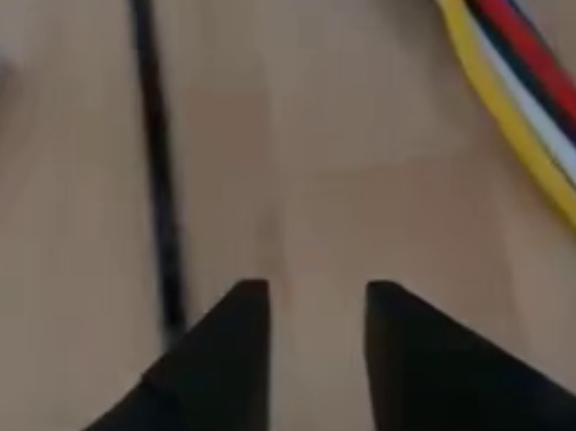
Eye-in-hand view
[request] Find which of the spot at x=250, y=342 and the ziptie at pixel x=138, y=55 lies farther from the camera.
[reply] The ziptie at pixel x=138, y=55.
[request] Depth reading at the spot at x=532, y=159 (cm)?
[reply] 14.9 cm.
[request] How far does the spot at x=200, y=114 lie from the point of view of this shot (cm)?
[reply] 15.9 cm.
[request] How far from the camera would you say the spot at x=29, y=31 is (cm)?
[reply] 16.7 cm.
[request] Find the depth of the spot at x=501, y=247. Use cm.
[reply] 14.8 cm.
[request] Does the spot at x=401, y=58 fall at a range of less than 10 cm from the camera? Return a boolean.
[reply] False
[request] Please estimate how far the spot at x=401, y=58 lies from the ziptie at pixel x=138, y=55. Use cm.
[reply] 5.7 cm.
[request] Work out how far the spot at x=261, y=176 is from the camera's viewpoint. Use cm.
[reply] 15.4 cm.
